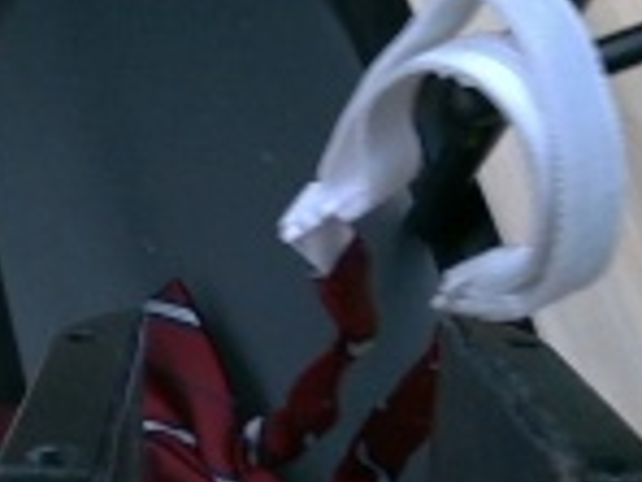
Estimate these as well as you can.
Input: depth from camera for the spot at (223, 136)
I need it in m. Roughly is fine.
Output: Its depth is about 0.31 meters.
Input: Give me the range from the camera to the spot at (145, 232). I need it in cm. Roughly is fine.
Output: It's roughly 29 centimeters from the lens.
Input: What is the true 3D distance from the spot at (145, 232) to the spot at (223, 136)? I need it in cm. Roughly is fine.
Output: Somewhere around 4 centimeters.
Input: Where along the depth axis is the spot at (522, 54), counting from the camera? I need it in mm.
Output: Around 116 millimeters.
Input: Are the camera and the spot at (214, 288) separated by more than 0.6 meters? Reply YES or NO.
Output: NO
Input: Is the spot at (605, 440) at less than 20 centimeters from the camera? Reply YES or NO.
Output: YES
